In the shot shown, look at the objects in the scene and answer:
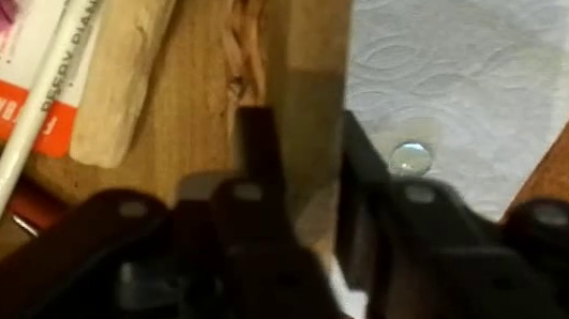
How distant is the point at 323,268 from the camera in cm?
10.5

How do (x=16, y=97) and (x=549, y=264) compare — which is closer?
(x=549, y=264)

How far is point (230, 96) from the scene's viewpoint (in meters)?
0.25

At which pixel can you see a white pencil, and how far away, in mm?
[70, 31], 232 mm

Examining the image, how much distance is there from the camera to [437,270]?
0.11 meters

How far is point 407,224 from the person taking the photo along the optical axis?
0.414 ft

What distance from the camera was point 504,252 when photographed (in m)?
0.11

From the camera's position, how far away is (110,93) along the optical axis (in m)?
0.24

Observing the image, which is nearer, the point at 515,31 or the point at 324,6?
the point at 324,6

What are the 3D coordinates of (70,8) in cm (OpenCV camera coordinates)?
(-6.5, -4.6, 22.9)

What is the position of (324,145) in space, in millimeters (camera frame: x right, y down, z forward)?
(7, -3, 149)

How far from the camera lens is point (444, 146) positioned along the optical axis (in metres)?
0.42

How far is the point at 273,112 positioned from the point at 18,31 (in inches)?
4.49

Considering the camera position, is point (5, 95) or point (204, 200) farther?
point (5, 95)

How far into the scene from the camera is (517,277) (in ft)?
0.35

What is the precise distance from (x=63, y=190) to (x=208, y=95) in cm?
6.0

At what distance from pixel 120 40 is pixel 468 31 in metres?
0.21

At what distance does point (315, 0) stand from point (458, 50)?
0.885 ft
